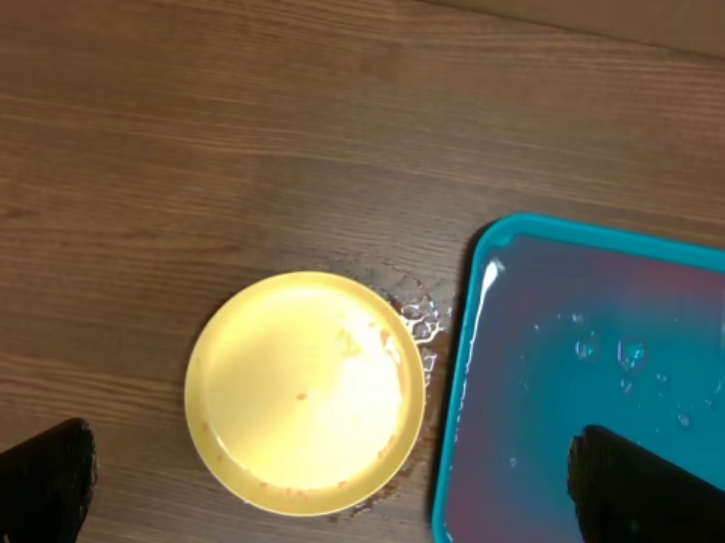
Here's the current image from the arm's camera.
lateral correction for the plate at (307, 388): left
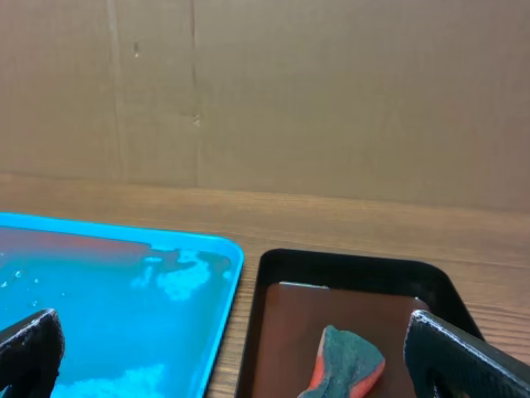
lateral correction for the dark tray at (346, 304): right
